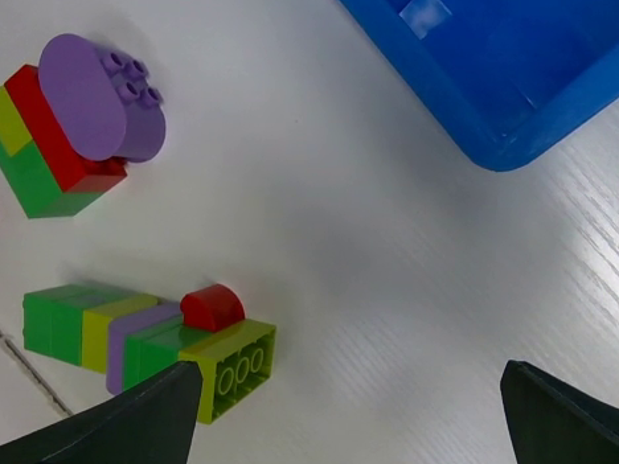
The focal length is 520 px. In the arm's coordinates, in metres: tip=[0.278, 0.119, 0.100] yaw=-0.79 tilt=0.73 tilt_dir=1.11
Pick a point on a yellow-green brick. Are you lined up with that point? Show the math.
Yellow-green brick: at (0, 110)
Spot straight below the gripper: (416, 303)
Error right in the image ≈ -0.213 m
Error up in the image ≈ 0.099 m
Image right, in the arm's axes = (cos(yaw), sin(yaw)) = (cos(-0.79), sin(-0.79)) = (0.704, -0.710)
Image up, in the arm's axes = (-sin(yaw), cos(yaw)) = (0.710, 0.704)
Move = error right × image right + error up × image up = -0.213 × (0.704, -0.710) + 0.099 × (0.710, 0.704) = (-0.080, 0.221) m
New position = tip + move = (0.278, 0.119) + (-0.080, 0.221) = (0.198, 0.340) m
Distance to move = √((-0.080)² + 0.221²) = 0.235 m
Lined up (within 0.02 m)? 0.235 ≥ 0.02, so no
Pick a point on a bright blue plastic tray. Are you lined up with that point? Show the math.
Bright blue plastic tray: at (512, 57)
Spot straight below the gripper: (416, 303)
Error right in the image ≈ 0.042 m
Error up in the image ≈ 0.111 m
Image right, in the arm's axes = (cos(yaw), sin(yaw)) = (cos(-0.79), sin(-0.79)) = (0.704, -0.710)
Image up, in the arm's axes = (-sin(yaw), cos(yaw)) = (0.710, 0.704)
Move = error right × image right + error up × image up = 0.042 × (0.704, -0.710) + 0.111 × (0.710, 0.704) = (0.108, 0.048) m
New position = tip + move = (0.278, 0.119) + (0.108, 0.048) = (0.386, 0.167) m
Distance to move = √(0.108² + 0.048²) = 0.118 m
Lined up (within 0.02 m)? 0.118 ≥ 0.02, so no
